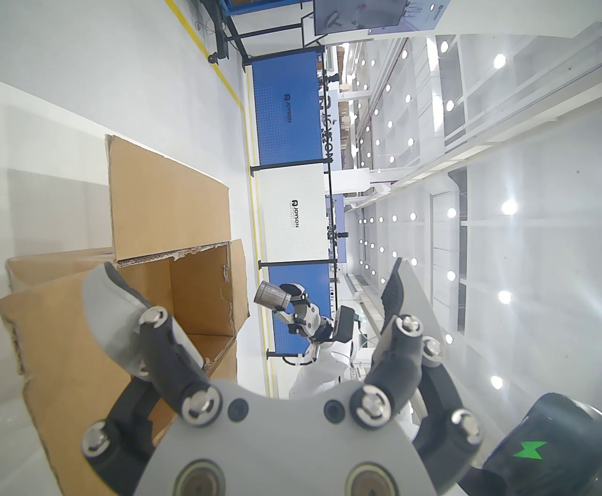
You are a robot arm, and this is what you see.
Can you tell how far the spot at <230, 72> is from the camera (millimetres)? 2527 mm
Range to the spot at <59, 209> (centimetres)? 29.4 cm
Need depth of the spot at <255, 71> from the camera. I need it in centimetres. 299.0 cm
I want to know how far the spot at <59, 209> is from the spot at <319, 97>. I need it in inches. 131.1 in
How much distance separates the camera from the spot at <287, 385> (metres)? 3.521 m
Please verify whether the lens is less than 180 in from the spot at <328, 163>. yes
